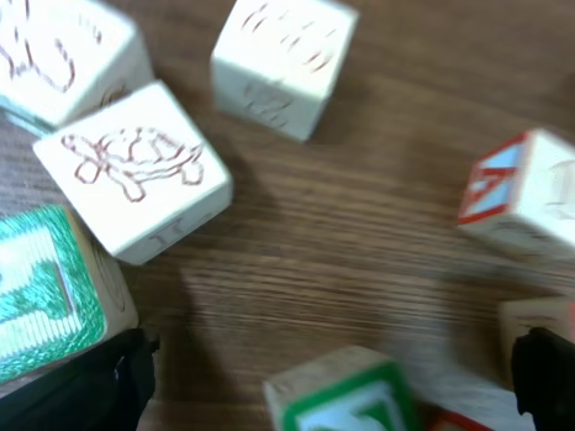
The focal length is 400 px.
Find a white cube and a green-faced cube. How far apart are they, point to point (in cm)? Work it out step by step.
White cube: at (132, 163), depth ≈ 8.7 cm
Green-faced cube: at (38, 301), depth ≈ 7.7 cm
Gap across the image ≈ 3.1 cm
Depth gap = 8.7 - 7.7 = 1.0 cm
Straight-line distance = √(gap across the image² + depth gap²) = √(3.1² + 1.0²) = 3.3 cm
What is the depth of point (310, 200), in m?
0.127
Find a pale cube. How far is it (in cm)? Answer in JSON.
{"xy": [45, 47], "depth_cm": 8.8}
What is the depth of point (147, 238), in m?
0.089
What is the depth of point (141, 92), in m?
0.091
